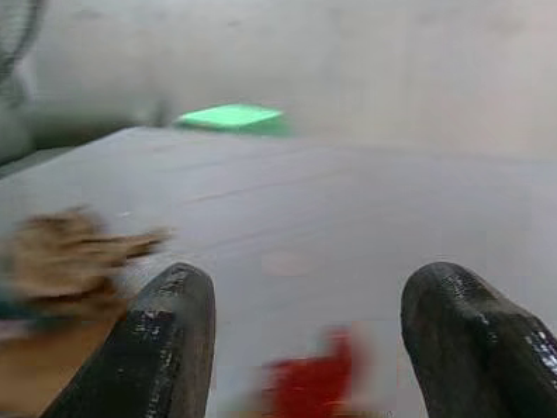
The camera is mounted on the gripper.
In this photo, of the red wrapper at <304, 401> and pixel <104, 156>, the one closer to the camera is the red wrapper at <304, 401>.
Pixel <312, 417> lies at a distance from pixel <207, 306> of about 13.3 centimetres.
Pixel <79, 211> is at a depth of 42.3 centimetres.
